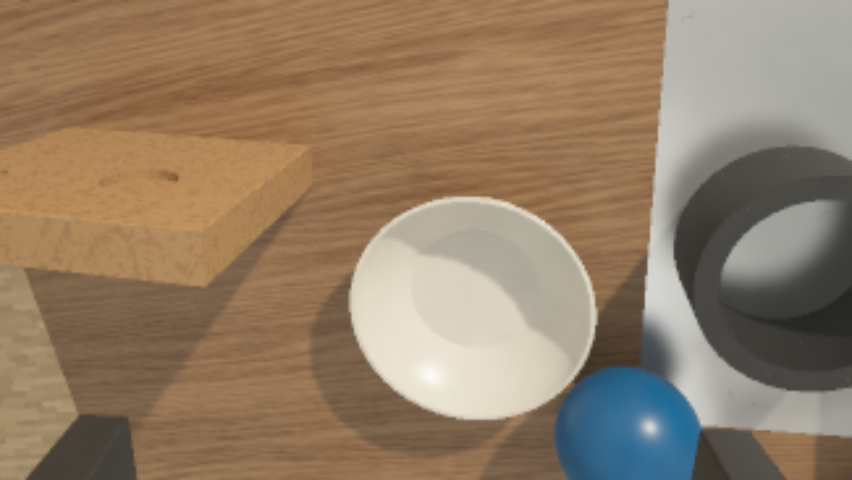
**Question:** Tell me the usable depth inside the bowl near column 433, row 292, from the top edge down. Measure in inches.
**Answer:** 1.0

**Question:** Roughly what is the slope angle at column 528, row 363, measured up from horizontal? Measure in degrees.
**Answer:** 42

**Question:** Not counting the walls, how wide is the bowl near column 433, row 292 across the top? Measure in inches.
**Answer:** 4.4

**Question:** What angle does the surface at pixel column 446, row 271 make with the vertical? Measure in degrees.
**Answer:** 90

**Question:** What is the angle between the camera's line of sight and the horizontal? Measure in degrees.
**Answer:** 67

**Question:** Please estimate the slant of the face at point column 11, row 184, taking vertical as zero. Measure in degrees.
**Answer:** 0

